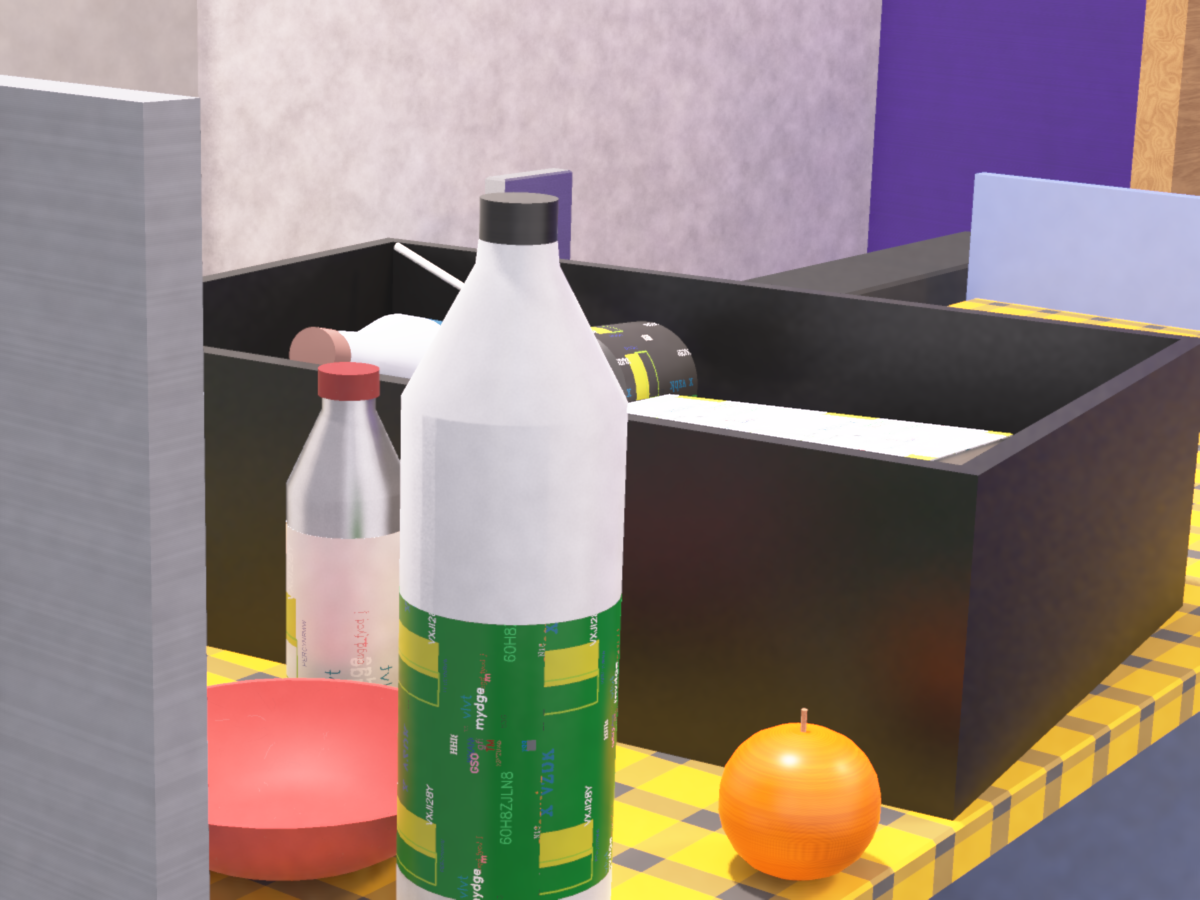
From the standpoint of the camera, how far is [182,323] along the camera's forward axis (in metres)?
0.606

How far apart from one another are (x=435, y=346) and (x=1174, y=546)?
0.666m

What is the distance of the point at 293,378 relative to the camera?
4.037ft

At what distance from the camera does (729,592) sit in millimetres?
1124

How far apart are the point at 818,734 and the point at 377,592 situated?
240 mm

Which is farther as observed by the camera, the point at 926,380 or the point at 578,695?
the point at 926,380

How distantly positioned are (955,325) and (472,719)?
2.172ft

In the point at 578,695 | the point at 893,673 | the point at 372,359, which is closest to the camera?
the point at 578,695

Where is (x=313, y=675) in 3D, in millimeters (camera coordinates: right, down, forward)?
(-141, 111, 1130)

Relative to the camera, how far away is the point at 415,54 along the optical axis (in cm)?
432.2

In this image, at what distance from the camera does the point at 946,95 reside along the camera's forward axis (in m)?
5.173

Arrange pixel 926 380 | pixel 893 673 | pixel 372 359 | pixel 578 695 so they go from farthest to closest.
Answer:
pixel 926 380 → pixel 372 359 → pixel 893 673 → pixel 578 695

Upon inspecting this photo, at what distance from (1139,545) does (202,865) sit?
79.2 cm

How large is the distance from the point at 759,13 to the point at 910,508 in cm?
403.4

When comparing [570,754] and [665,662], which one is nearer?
[570,754]

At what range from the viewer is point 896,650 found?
108.6cm

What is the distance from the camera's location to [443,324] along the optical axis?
877 mm

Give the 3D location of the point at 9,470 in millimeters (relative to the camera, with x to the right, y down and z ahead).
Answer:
(-165, 6, 640)

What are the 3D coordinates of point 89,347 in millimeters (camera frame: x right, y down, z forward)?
(-136, -27, 611)

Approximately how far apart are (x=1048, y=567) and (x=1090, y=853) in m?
1.435

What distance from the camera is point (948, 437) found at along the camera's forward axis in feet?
4.225

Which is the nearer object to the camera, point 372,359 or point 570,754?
point 570,754

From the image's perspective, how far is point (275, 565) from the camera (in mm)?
1262
